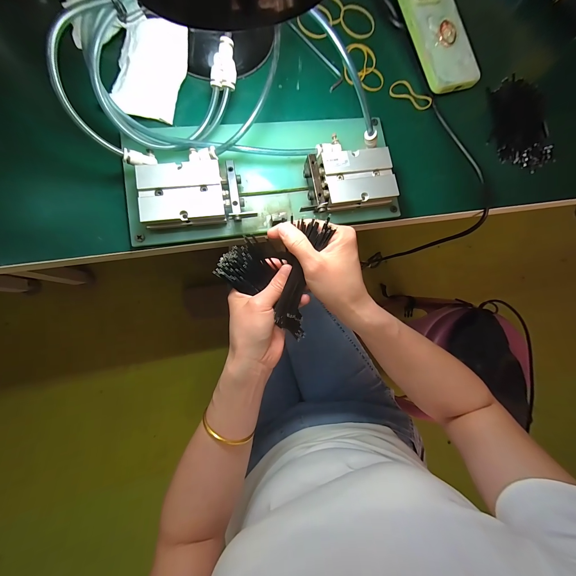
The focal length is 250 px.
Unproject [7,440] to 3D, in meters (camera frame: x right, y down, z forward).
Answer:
(-1.019, 0.555, 0.910)

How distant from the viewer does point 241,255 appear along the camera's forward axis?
25.4 centimetres

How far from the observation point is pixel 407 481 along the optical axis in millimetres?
204

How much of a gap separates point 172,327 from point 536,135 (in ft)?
3.271

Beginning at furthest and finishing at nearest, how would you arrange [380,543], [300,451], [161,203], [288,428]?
1. [288,428]
2. [300,451]
3. [161,203]
4. [380,543]

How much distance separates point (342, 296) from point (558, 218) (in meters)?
1.593

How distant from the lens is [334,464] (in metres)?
0.291

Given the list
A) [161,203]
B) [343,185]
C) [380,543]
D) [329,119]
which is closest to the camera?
[380,543]

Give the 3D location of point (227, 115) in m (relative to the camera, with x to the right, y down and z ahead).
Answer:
(-0.066, -0.189, 0.275)

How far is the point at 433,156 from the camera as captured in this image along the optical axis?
1.002ft

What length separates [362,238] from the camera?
35.05 inches

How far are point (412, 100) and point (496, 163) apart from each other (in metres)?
0.132

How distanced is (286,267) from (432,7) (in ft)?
1.220

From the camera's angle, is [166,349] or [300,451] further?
[166,349]

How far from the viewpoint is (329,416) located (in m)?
0.388

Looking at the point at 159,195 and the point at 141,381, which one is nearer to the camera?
the point at 159,195

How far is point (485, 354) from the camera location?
0.551 meters

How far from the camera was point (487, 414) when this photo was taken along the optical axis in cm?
26.1

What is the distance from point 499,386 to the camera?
0.523 m

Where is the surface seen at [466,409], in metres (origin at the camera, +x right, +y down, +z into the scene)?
(0.194, 0.132, 0.272)

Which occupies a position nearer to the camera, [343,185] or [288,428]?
[343,185]

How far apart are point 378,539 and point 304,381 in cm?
35.1

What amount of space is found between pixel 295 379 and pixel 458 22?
601mm
